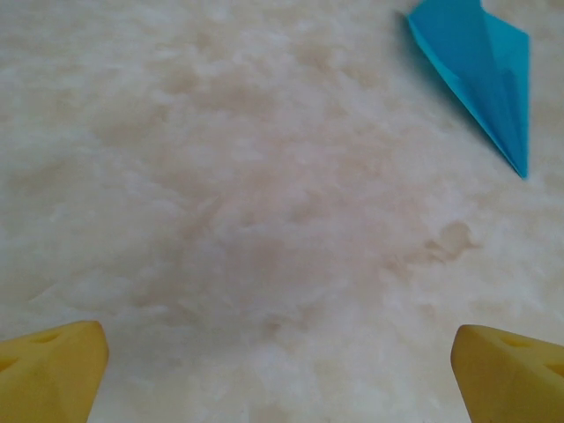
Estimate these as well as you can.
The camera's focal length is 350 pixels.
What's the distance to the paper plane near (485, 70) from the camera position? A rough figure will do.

It's 29 centimetres away.

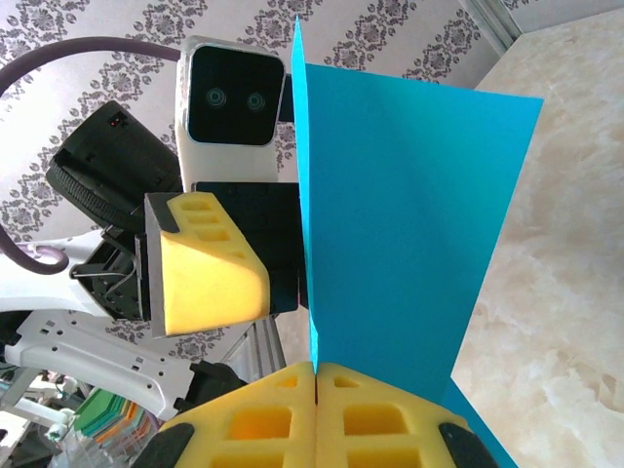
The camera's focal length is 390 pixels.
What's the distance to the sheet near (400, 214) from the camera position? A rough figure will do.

It's 11 centimetres away.

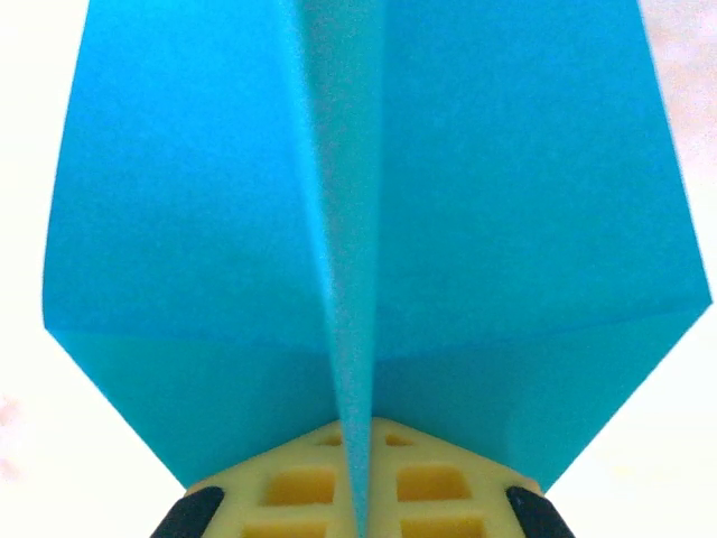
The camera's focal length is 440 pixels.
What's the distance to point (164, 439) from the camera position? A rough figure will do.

It's 8 centimetres away.

